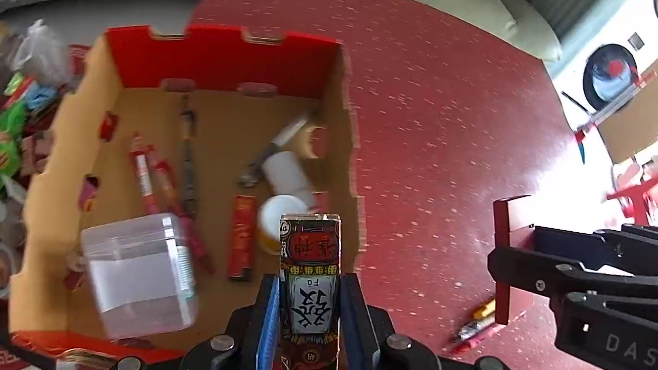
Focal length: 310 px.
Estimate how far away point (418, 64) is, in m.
0.403
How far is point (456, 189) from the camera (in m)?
0.339
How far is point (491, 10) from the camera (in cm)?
74.4
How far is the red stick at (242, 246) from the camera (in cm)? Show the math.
Actual size ~ 7.4 cm
Edges: (240, 281), (246, 195)
Size in pixels = sqrt((246 - 240)**2 + (281 - 195)**2) = 86 px
Distance from the camera = focal length * actual size / size in pixels = 310 * 7.4 / 86 = 26.7 cm
